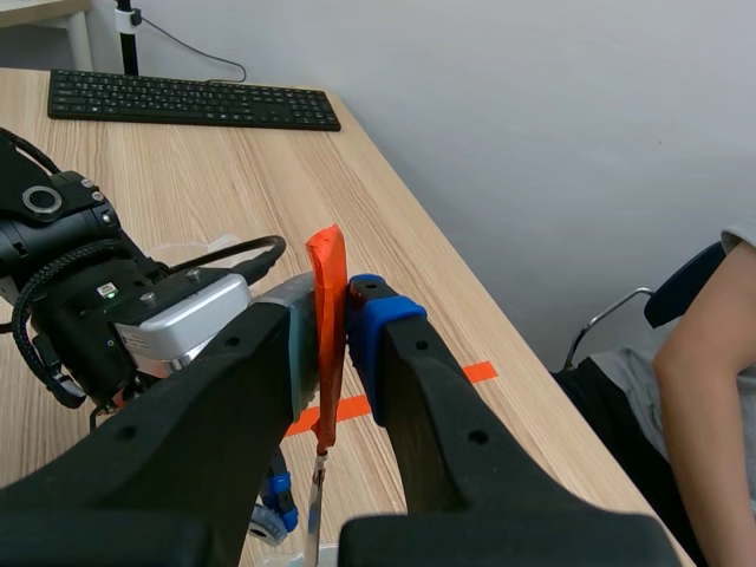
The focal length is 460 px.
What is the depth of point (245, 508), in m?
0.089
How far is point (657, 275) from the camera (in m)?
0.912
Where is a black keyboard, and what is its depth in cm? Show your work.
Location: (83, 95)
Endpoints: (48, 93), (333, 113)
Size in pixels = √((333 − 48)² + (113 − 93)²) = 286 px
Real size ≈ 41.2 cm
Distance = focal length × real size / size in pixels = 460 × 41.2 / 286 = 66.3 cm
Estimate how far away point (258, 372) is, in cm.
8.8
